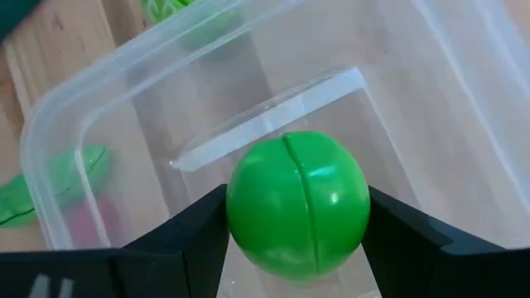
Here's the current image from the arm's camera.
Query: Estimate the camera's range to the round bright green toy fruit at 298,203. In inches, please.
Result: Somewhere near 3.0 in.
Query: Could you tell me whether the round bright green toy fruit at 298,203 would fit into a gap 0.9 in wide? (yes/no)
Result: no
